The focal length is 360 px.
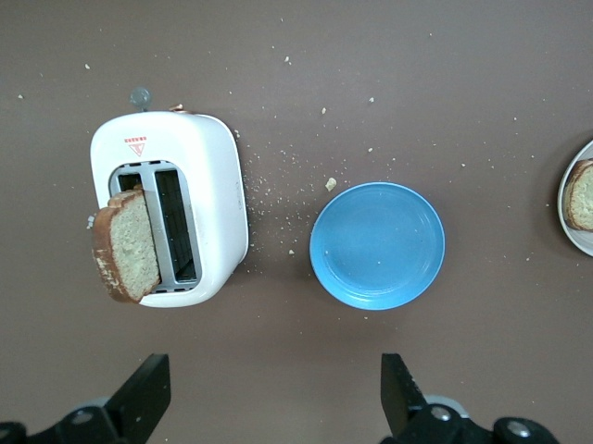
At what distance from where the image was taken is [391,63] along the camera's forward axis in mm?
491

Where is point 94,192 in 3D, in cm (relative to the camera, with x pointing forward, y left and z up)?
(55.7, 32.1, 5.2)

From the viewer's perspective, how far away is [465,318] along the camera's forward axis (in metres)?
0.576

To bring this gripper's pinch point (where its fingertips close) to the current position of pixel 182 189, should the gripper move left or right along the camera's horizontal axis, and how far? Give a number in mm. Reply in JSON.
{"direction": "left", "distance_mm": 114}

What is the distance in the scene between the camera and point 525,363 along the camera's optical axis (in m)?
0.590

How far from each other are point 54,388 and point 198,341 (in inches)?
11.66

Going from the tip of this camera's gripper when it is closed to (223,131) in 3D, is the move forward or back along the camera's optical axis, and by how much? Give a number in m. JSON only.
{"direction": "forward", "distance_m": 0.319}

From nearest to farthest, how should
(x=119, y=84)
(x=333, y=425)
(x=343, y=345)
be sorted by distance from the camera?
1. (x=119, y=84)
2. (x=343, y=345)
3. (x=333, y=425)

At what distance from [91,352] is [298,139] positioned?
51.9 cm

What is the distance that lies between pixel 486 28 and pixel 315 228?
0.354m

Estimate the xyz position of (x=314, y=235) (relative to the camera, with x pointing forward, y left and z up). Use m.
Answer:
(0.533, -0.022, -0.014)

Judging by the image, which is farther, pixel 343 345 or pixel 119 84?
pixel 343 345

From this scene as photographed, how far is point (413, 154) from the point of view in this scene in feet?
1.702

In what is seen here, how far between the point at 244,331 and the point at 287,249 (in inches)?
6.48

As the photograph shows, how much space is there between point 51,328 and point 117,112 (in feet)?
1.301

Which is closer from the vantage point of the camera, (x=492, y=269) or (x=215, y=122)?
(x=215, y=122)

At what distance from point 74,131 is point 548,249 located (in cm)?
74.0

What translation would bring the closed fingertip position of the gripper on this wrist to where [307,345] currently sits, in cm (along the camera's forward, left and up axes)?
(43.9, -2.3, -13.9)

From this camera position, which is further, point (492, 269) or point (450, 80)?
point (492, 269)

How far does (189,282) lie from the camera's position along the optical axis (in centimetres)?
41.2

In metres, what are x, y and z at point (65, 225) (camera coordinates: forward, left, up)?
(0.573, 0.377, 0.001)

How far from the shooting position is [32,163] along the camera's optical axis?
0.550 meters

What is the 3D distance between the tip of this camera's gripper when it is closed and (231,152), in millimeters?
372

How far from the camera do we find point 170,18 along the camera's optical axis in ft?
1.609

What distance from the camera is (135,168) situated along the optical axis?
382 mm

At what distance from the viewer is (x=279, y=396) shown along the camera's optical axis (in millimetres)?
631

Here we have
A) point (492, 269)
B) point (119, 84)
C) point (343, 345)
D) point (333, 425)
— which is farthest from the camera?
point (333, 425)
